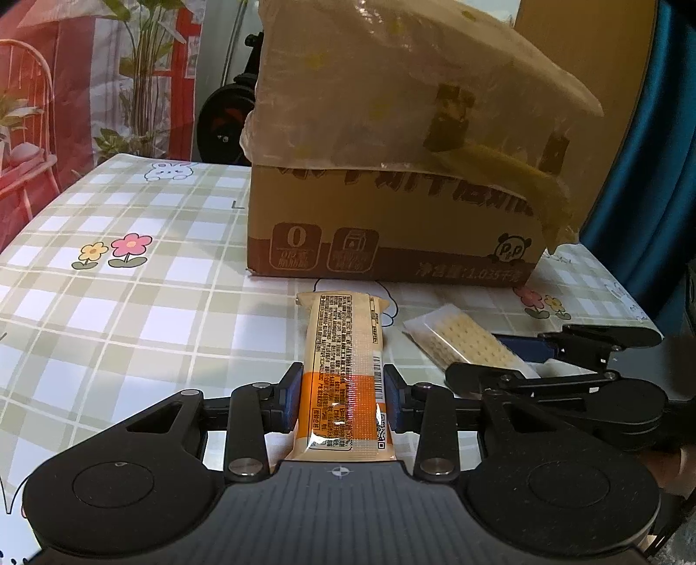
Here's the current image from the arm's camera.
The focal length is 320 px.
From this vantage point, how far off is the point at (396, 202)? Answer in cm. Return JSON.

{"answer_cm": 22}

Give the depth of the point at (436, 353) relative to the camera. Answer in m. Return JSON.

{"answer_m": 0.22}

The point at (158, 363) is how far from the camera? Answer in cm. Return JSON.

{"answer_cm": 18}

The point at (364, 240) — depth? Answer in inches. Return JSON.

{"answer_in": 9}

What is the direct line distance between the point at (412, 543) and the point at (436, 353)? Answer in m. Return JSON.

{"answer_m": 0.19}

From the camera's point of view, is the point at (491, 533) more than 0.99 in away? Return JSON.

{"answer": true}

